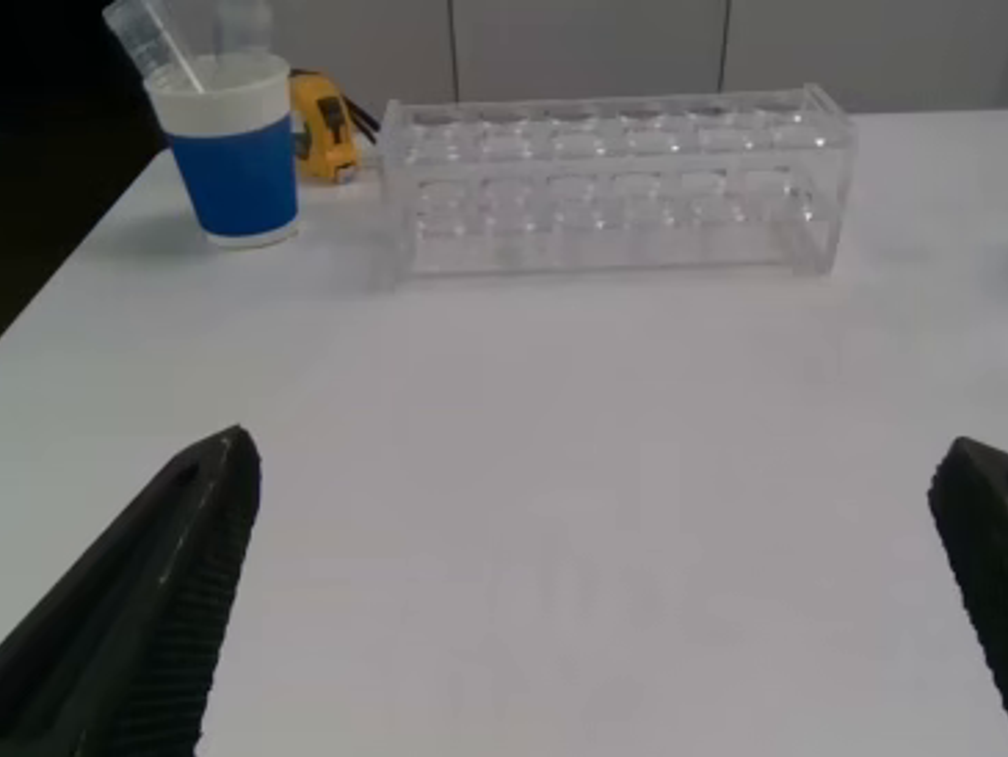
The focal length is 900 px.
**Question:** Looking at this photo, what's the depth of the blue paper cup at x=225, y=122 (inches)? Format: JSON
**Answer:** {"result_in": 18.7}

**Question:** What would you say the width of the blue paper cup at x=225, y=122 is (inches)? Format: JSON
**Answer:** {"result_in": 2.5}

